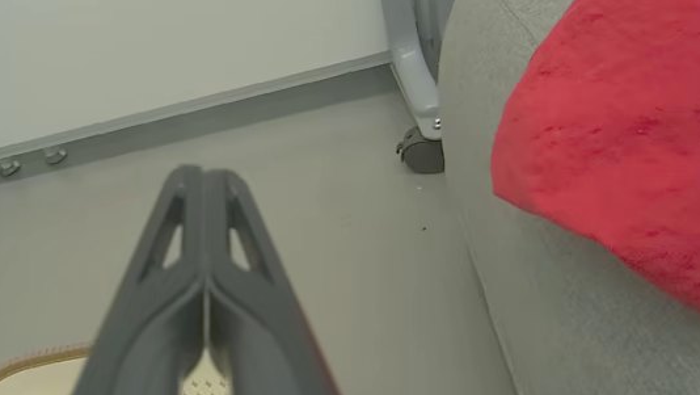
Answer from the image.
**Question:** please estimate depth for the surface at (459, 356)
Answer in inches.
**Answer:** About 26.2 inches.

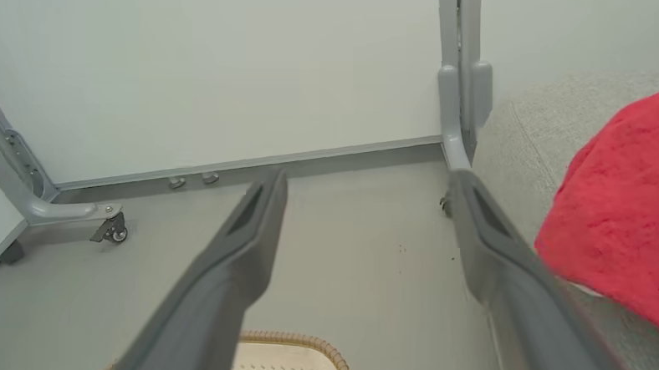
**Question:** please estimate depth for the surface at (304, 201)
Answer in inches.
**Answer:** About 36.4 inches.

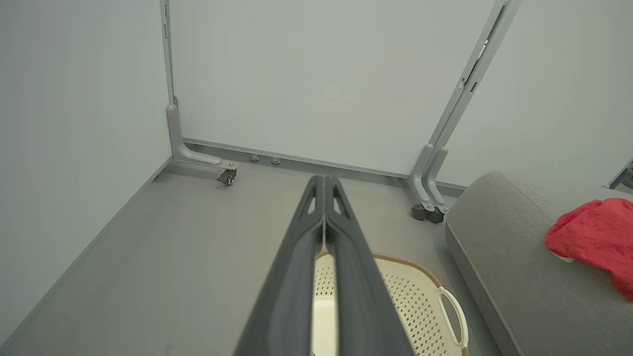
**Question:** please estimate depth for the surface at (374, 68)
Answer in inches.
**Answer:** About 31.8 inches.

